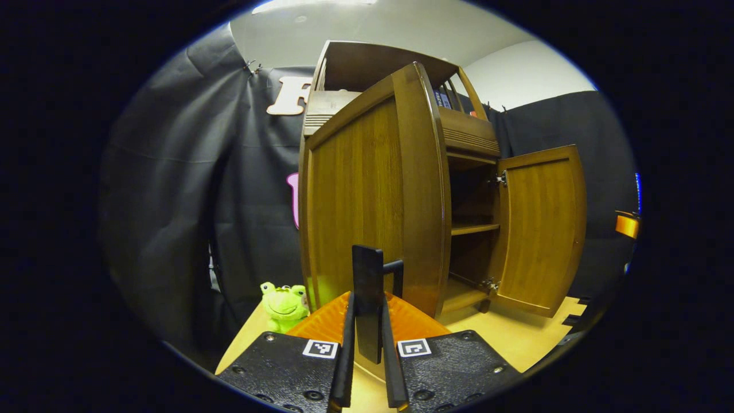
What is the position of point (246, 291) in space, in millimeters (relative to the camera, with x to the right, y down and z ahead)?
(-477, 368, 545)

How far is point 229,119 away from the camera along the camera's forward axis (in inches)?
18.65

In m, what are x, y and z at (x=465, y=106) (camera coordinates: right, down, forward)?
(0.620, -0.725, 0.847)

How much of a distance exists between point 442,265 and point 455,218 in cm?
64.1

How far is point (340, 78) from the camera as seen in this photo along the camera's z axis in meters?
0.621

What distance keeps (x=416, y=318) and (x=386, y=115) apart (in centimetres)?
19.6

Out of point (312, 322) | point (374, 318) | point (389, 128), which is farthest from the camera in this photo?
point (389, 128)

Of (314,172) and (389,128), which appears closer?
(389,128)

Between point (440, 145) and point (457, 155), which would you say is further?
point (457, 155)

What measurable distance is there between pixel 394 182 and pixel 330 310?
0.408 feet

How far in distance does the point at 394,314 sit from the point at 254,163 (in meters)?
0.765

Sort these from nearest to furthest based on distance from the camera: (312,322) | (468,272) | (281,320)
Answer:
(312,322), (281,320), (468,272)

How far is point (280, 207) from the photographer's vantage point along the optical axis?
0.665 m

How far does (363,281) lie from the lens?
0.118m

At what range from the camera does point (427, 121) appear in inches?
4.56

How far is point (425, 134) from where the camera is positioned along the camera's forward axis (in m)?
0.119

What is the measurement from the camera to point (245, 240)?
59.3 cm

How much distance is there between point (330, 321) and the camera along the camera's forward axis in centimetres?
8.8

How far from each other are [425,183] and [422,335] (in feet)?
0.357

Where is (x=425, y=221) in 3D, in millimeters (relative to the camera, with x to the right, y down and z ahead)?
(41, 10, 122)

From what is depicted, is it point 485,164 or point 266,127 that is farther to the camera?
point 266,127

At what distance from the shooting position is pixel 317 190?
0.304 metres

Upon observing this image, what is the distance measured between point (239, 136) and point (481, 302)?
118.1cm
